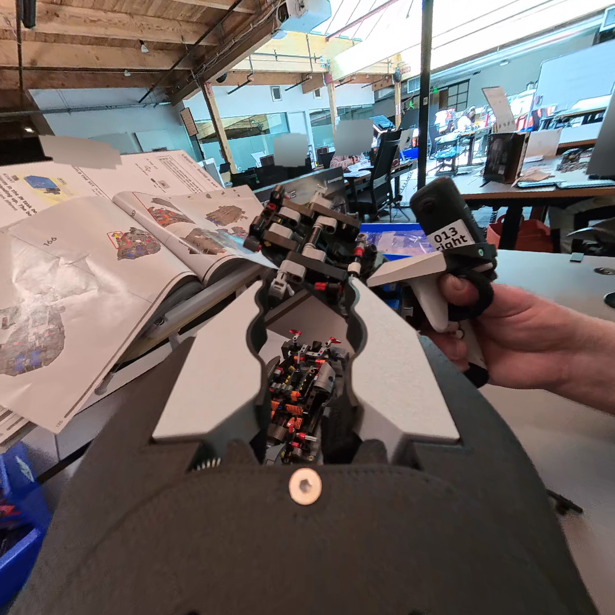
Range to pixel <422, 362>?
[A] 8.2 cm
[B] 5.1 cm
[A] 8.2 cm
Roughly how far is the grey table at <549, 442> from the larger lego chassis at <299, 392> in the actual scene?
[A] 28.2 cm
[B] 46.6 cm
[A] 28.2 cm
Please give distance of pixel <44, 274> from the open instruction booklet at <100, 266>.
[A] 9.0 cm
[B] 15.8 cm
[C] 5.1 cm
[C] 5.1 cm
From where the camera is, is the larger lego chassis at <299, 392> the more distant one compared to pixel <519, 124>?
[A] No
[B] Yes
[A] No
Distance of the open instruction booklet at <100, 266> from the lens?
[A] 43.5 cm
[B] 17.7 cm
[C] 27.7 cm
[C] 27.7 cm
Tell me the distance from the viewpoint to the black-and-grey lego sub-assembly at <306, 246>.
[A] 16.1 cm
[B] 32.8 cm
[A] 16.1 cm
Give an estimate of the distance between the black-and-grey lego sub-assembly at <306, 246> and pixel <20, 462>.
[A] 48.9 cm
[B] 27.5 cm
[A] 48.9 cm
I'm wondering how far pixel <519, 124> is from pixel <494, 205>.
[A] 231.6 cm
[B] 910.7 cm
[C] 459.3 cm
[C] 459.3 cm
